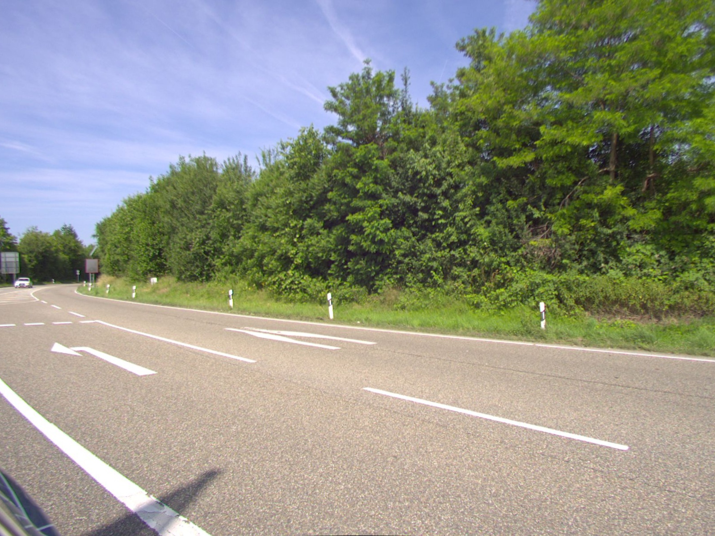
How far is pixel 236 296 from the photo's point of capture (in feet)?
86.7

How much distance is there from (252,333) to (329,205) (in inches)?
373

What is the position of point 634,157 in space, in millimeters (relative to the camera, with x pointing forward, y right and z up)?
(15364, 9631, 3726)

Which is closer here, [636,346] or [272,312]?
[636,346]

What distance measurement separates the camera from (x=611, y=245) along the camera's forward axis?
46.2ft

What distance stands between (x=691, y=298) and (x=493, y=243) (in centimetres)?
592

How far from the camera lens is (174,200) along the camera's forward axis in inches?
1266

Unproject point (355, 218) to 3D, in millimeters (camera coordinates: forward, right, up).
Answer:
(18367, -75, 1998)

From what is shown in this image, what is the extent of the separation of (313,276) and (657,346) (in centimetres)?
1577

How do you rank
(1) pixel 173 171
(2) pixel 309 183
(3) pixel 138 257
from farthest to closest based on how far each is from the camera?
(3) pixel 138 257, (1) pixel 173 171, (2) pixel 309 183

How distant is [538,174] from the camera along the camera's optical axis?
15.1 m

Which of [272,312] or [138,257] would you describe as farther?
[138,257]

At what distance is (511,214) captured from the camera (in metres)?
15.6

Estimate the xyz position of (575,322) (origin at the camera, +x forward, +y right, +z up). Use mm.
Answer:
(12770, 6282, -1514)

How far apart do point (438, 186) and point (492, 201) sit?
2145 mm

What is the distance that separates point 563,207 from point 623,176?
268 centimetres

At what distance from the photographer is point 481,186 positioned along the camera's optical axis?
52.9 feet

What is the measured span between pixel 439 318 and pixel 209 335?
6678 millimetres

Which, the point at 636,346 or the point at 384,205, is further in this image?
the point at 384,205

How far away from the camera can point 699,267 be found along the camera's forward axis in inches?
500

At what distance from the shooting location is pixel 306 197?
70.9 feet

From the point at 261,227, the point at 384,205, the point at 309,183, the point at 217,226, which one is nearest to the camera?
the point at 384,205

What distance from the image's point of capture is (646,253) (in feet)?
44.8
